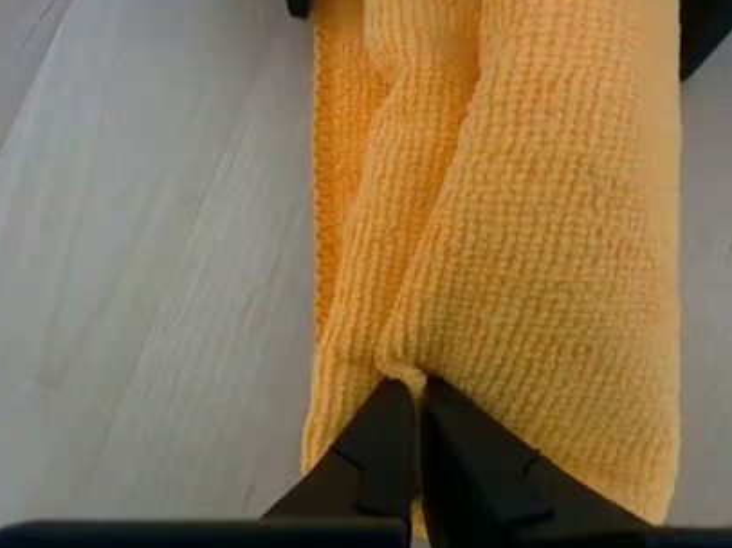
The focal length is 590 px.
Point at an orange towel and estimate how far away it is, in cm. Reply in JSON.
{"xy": [498, 132], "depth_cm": 9.6}
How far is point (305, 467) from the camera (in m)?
0.111
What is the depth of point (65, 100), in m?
0.129
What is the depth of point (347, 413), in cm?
10.7
